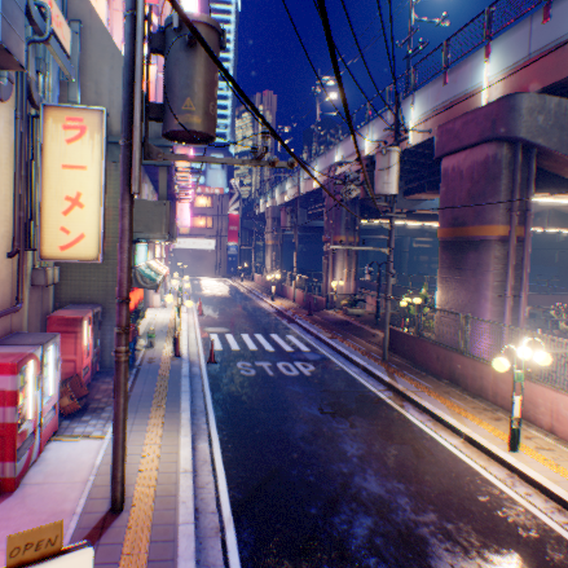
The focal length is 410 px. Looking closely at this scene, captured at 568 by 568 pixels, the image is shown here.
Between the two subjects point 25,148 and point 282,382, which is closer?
point 25,148

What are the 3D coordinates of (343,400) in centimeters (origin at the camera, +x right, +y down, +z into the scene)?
(161, 329, 1223)

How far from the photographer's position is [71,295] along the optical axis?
12262mm

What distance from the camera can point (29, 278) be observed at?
872 centimetres

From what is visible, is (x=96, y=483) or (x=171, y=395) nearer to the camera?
(x=96, y=483)

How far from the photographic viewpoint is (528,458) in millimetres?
9122

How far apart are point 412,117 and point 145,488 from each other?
19.8m

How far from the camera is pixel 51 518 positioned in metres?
5.78

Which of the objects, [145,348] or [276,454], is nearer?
[276,454]

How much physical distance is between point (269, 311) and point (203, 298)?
765cm

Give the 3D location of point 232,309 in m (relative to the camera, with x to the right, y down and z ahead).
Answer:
(-3.68, 1.74, 28.24)

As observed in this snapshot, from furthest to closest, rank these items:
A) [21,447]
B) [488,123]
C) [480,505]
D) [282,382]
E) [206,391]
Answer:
1. [488,123]
2. [282,382]
3. [206,391]
4. [480,505]
5. [21,447]

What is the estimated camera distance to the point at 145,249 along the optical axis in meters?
15.8

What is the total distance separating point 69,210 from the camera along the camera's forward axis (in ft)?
27.9

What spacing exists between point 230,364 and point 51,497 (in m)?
8.98

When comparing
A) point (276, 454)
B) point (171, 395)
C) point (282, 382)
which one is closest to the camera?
point (276, 454)

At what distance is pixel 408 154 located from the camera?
923 inches

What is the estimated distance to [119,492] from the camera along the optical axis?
19.9ft

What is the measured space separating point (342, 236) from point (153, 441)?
2176cm

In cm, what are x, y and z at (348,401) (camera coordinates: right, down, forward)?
(174, 330, 1216)

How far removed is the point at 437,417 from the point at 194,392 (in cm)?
645

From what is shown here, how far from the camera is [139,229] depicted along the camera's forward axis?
41.4ft

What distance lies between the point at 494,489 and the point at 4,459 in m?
8.46
